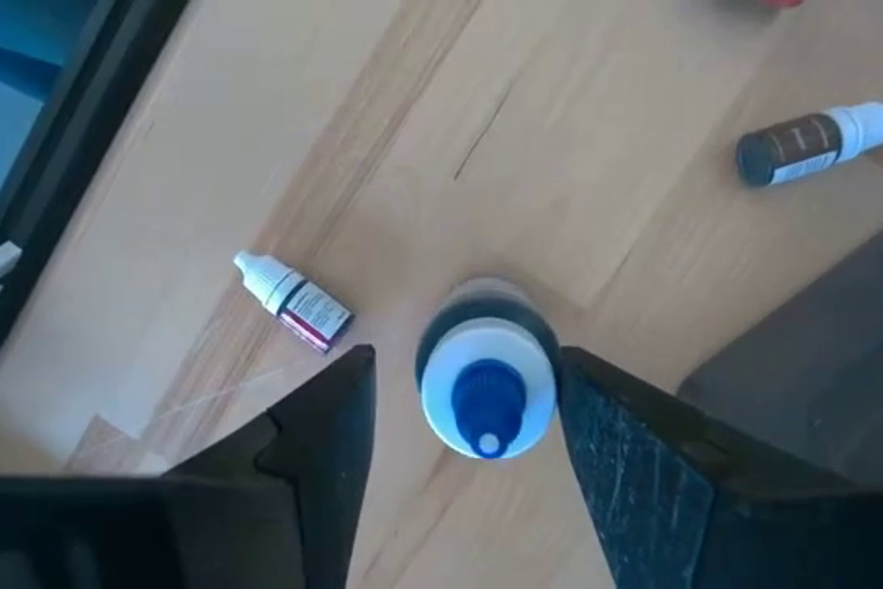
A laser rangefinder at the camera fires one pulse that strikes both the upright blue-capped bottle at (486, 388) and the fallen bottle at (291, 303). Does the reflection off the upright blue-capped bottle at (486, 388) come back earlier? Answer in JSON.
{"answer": "yes"}
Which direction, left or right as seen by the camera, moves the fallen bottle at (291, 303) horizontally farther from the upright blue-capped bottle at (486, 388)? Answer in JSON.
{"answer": "left"}
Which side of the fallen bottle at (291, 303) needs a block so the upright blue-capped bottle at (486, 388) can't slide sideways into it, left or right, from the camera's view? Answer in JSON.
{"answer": "right"}
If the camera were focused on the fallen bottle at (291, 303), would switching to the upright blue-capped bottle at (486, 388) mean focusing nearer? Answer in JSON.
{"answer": "yes"}
